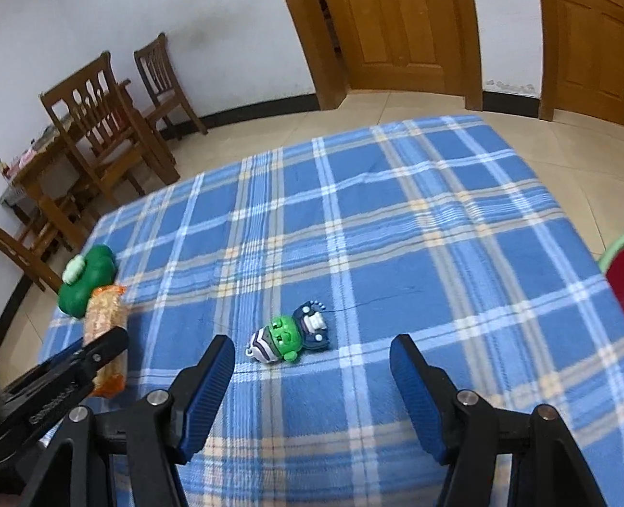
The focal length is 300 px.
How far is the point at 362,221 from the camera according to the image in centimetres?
21.9

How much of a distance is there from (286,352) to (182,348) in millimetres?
86

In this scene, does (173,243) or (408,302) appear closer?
(408,302)

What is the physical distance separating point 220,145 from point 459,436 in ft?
6.710

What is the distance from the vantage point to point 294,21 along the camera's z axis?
1284 millimetres

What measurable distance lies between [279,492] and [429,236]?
0.183 m

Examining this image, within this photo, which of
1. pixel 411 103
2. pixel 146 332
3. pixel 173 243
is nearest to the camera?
pixel 146 332

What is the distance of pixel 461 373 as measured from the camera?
0.130 metres

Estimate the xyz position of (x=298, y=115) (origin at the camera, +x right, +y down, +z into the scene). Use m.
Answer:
(-0.086, -0.895, 1.773)

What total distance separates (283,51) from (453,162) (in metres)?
1.698

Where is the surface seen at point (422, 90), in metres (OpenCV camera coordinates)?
(0.696, -1.041, 1.577)

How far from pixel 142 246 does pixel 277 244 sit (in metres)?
0.175

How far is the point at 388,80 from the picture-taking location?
5.379ft

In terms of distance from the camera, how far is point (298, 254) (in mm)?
216

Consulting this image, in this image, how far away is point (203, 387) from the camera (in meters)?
0.081

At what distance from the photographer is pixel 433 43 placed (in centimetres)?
129.8

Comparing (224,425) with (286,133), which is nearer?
(224,425)

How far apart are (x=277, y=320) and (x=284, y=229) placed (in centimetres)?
9.5

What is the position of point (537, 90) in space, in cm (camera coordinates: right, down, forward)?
(120.9, -89.3, 106.1)

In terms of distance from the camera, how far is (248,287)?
20.9 centimetres

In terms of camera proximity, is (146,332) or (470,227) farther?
(146,332)

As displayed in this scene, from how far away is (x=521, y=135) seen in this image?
1.099 metres

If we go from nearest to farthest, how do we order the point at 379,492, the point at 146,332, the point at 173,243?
1. the point at 379,492
2. the point at 146,332
3. the point at 173,243
